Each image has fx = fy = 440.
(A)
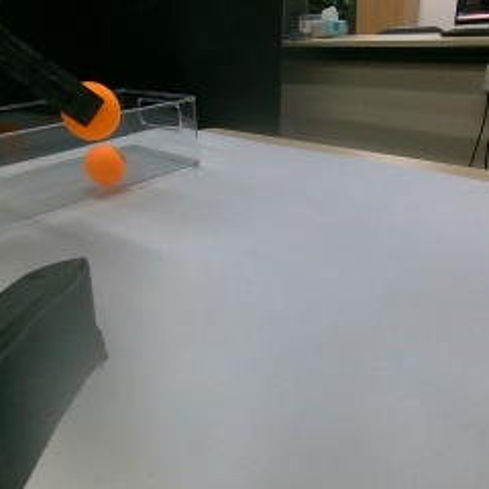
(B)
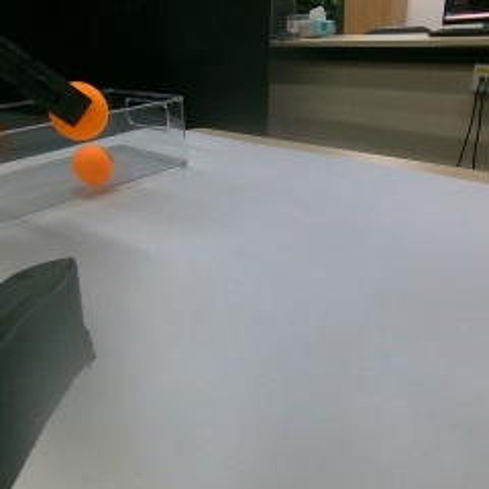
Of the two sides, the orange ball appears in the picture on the left.
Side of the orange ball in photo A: left.
